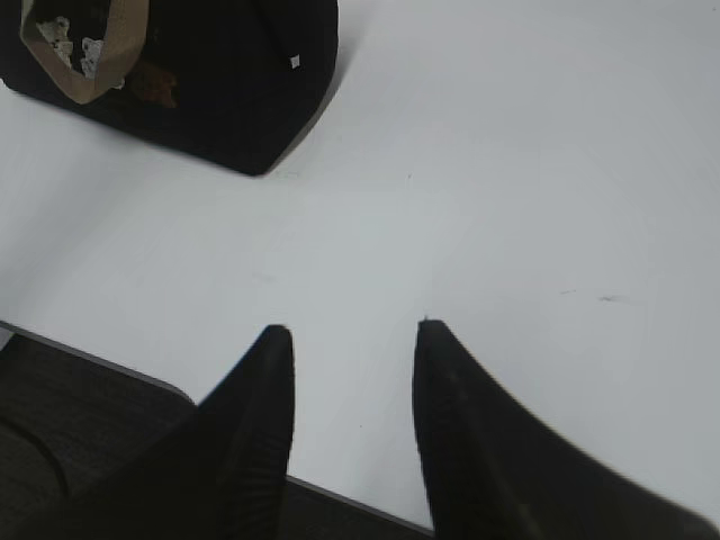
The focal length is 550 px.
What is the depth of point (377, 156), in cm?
45.4
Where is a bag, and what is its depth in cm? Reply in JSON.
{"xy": [225, 78], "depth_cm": 38.9}
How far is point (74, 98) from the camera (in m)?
0.427
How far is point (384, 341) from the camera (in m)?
0.360
